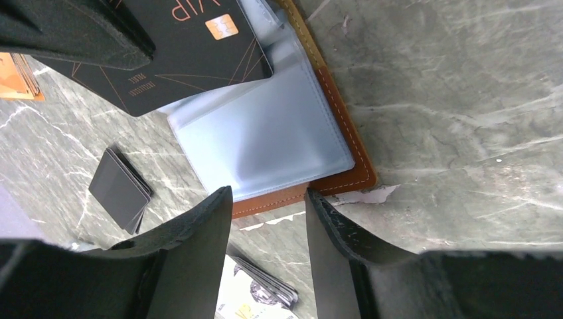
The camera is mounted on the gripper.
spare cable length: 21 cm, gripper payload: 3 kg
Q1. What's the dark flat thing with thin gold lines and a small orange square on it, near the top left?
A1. It looks like a dark printed card or card package with gold line art.

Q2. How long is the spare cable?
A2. 21 cm

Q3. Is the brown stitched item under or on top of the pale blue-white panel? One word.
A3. Under

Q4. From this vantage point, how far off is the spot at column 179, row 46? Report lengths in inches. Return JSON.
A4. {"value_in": 4.7}

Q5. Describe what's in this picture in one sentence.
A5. A gripper with two black fingers is over a grey marbled surface holding a brown stitched item with a pale panel, a dark card with gold lines, and a few other card-like items.

